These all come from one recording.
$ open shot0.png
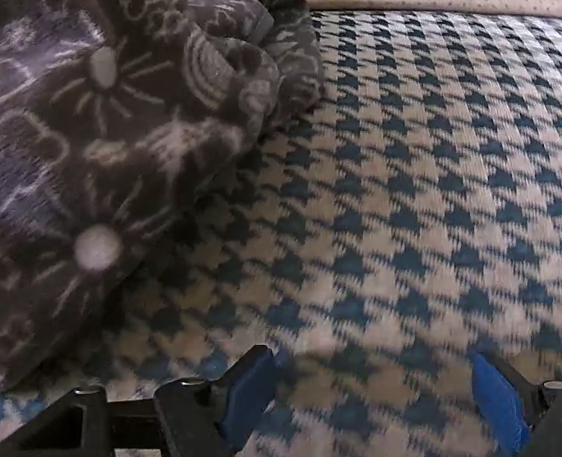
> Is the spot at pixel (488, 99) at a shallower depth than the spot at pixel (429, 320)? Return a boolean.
false
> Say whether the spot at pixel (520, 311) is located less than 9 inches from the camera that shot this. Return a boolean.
true
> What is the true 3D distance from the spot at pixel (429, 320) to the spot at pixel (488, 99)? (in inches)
approx. 6.0 inches
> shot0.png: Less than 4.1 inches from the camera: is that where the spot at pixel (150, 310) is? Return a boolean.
false
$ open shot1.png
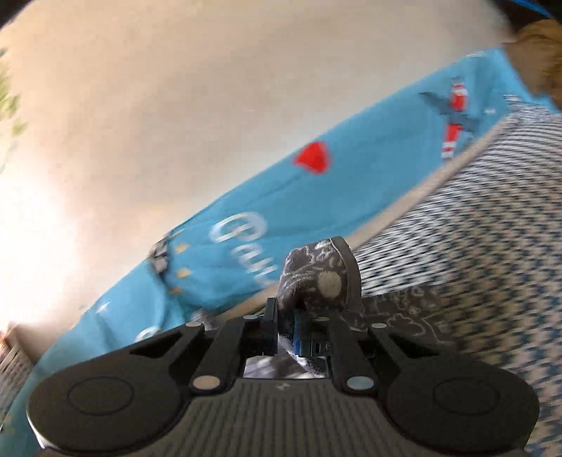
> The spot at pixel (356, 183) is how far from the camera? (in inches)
approx. 16.4 inches
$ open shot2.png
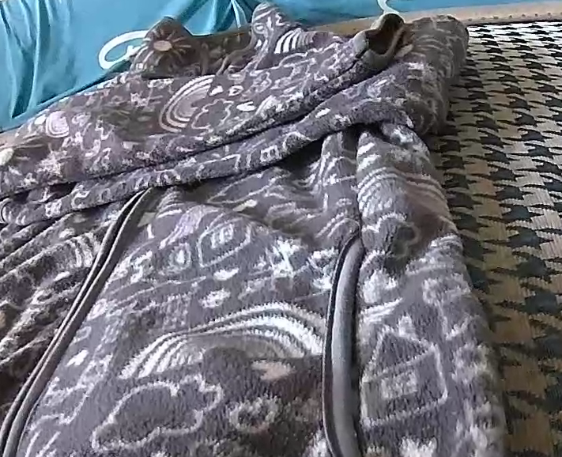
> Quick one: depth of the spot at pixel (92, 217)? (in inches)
approx. 14.7 inches
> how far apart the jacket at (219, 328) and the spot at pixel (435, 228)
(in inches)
approx. 3.6 inches
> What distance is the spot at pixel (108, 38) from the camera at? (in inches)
approx. 24.7 inches
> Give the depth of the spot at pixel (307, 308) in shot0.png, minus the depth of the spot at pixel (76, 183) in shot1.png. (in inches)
-10.7 inches
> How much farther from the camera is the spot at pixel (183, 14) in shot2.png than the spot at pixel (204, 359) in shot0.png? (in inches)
17.1 inches
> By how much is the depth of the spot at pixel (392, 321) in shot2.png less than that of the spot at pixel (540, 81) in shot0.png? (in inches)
2.9 inches
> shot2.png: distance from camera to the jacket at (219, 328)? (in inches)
approx. 8.7 inches
